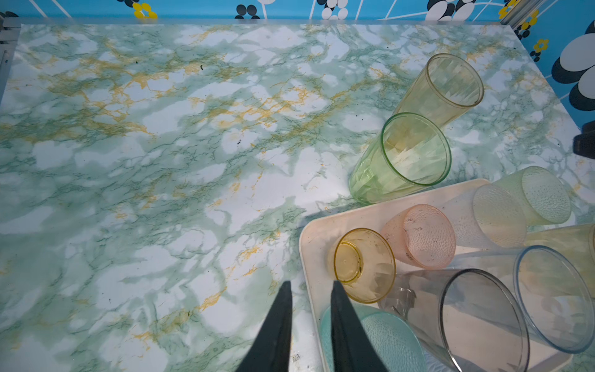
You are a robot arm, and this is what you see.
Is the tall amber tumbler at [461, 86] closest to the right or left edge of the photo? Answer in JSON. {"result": "right"}
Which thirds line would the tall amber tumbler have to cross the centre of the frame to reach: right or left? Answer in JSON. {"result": "left"}
